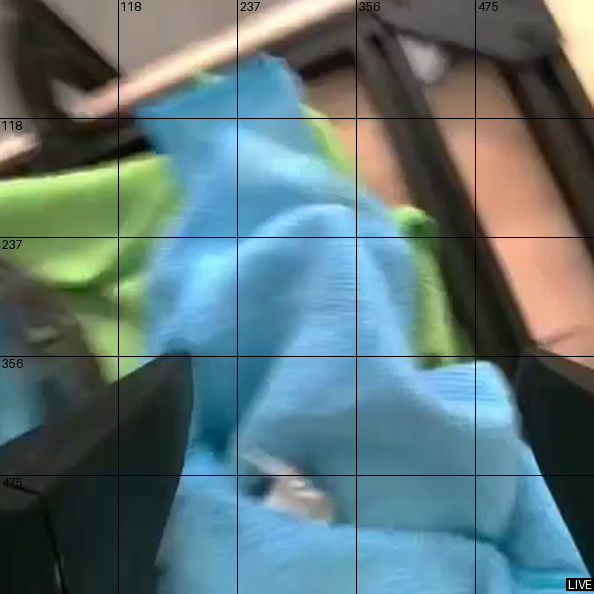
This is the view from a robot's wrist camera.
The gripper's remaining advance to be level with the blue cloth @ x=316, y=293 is 6.3 centimeters.
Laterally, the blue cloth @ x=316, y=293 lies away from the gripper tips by 0.8 centimeters to the left.
